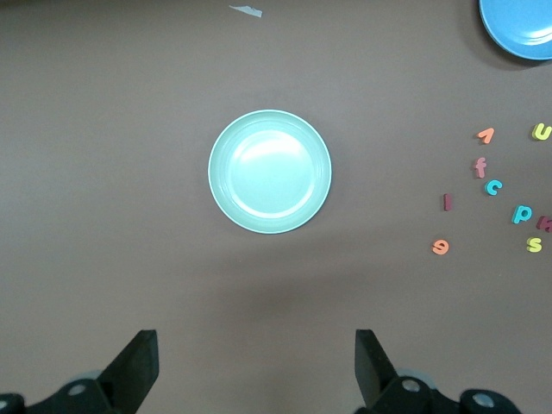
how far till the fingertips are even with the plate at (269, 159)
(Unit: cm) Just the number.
39.9
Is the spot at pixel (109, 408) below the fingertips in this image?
Yes
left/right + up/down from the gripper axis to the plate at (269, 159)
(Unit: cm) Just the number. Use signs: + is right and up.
(-0.5, 11.1)
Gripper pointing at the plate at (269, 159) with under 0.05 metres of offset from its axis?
No
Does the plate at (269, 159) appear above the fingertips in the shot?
Yes
